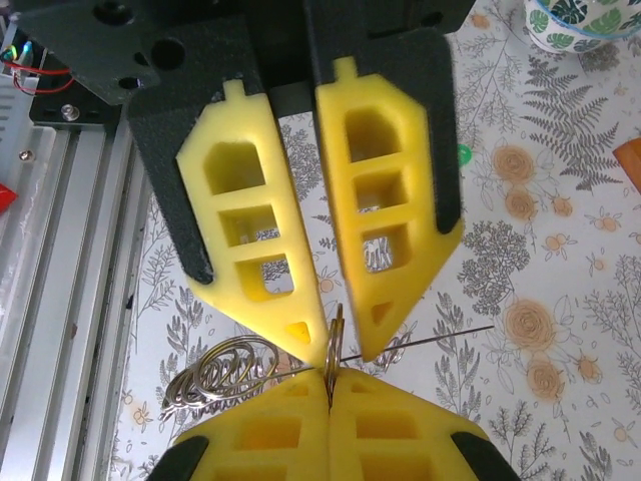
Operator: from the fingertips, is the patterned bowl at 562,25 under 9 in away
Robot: Nope.
